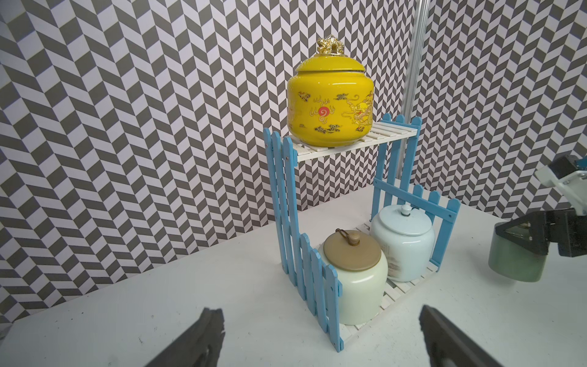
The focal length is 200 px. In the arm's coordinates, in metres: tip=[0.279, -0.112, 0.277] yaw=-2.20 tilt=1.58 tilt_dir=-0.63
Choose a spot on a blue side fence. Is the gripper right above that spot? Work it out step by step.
Blue side fence: pixel (315, 284)
Going straight down, the gripper lands: below the image
Gap right in the image ~ 0.002 m
Gap up in the image ~ 0.162 m
Image right, in the arm's axes = (cos(yaw), sin(yaw)) = (cos(-2.20), sin(-2.20)) = (-0.589, -0.808)
Image up, in the arm's axes = (-sin(yaw), cos(yaw)) = (0.808, -0.589)
Move = gap right * image right + gap up * image up = 0.002 * (-0.589, -0.808) + 0.162 * (0.808, -0.589) = (0.130, -0.097) m
Goal = tip + move = (0.279, -0.112) + (0.130, -0.097) = (0.409, -0.209) m
Length of the move = sqrt(0.130**2 + (-0.097)**2) = 0.162 m
Lined up (within 0.02 m)? 0.162 >= 0.02, so no
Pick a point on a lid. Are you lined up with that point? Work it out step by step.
Lid: pixel (351, 249)
Going straight down, the gripper lands: below the image
Gap right in the image ~ 0.067 m
Gap up in the image ~ 0.215 m
Image right, in the arm's axes = (cos(yaw), sin(yaw)) = (cos(-2.20), sin(-2.20)) = (-0.589, -0.808)
Image up, in the arm's axes = (-sin(yaw), cos(yaw)) = (0.808, -0.589)
Move = gap right * image right + gap up * image up = 0.067 * (-0.589, -0.808) + 0.215 * (0.808, -0.589) = (0.134, -0.181) m
Goal = tip + move = (0.279, -0.112) + (0.134, -0.181) = (0.413, -0.293) m
Length of the move = sqrt(0.134**2 + (-0.181)**2) = 0.225 m
Lined up (within 0.02 m)? 0.225 >= 0.02, so no
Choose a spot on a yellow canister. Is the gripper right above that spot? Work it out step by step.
Yellow canister: pixel (331, 88)
Going straight down, the gripper lands: below the image
Gap right in the image ~ 0.032 m
Gap up in the image ~ 0.220 m
Image right, in the arm's axes = (cos(yaw), sin(yaw)) = (cos(-2.20), sin(-2.20)) = (-0.589, -0.808)
Image up, in the arm's axes = (-sin(yaw), cos(yaw)) = (0.808, -0.589)
Move = gap right * image right + gap up * image up = 0.032 * (-0.589, -0.808) + 0.220 * (0.808, -0.589) = (0.159, -0.155) m
Goal = tip + move = (0.279, -0.112) + (0.159, -0.155) = (0.438, -0.267) m
Length of the move = sqrt(0.159**2 + (-0.155)**2) = 0.222 m
Lined up (within 0.02 m)? 0.222 >= 0.02, so no
